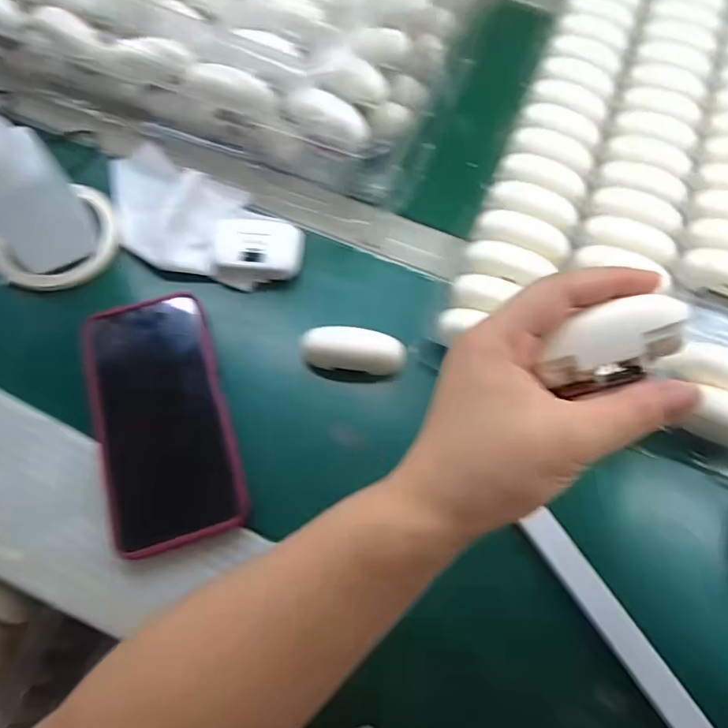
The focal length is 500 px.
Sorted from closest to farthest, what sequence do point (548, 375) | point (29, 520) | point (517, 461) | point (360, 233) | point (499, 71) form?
point (517, 461) → point (548, 375) → point (29, 520) → point (360, 233) → point (499, 71)

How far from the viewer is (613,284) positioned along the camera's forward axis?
205mm

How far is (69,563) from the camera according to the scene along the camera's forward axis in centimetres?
28.8

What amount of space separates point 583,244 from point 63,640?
0.53m

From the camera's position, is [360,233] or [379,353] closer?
[379,353]

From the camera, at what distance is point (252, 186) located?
390mm

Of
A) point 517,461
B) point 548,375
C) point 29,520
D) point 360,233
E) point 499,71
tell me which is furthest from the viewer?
point 499,71

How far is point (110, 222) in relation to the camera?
0.38m

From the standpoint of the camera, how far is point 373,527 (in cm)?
20.1

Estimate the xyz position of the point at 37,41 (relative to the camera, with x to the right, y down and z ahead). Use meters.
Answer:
(-0.248, -0.245, 0.375)

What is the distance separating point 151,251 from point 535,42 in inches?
16.37

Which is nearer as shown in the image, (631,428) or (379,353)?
(631,428)

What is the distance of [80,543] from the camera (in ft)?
0.95

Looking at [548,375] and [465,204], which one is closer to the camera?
[548,375]

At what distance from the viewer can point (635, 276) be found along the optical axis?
0.676 ft

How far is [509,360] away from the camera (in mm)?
201

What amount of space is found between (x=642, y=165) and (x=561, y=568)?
0.33m

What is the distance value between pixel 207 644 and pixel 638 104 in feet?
1.69

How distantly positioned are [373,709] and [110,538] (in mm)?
179

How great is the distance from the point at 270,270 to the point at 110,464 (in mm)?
166

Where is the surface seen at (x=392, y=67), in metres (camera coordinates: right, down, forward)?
(0.021, -0.217, 0.366)

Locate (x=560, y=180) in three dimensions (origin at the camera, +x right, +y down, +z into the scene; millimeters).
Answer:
(155, -146, 398)

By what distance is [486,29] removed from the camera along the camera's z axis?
1.567 ft
